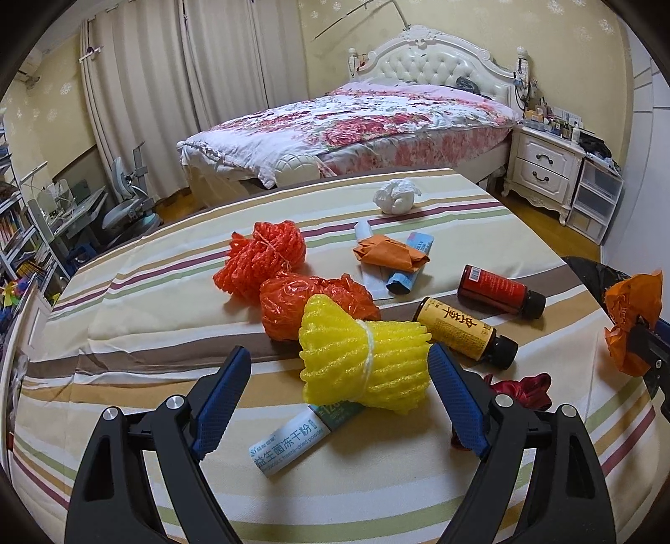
Find the distance between the bed at x=356, y=125 and the camera. Give it in mm. Just the number. -> 624
Assess if the striped table at x=138, y=293 is at a larger distance from the camera than the paper tube at x=292, y=439. (Y/N) -> Y
What is the distance between the camera and the orange plastic wad at x=284, y=307, in mm? Just the number. -> 146
For this image, determine the depth of point x=139, y=245. Give it in mm. Just the number. -> 325
What's the front-to-back distance from point x=398, y=466 to point x=550, y=280, relative to the camera, in mm? Just the number. -> 69
Need the closer of point x=326, y=287 and point x=188, y=251 to the camera. -> point x=326, y=287
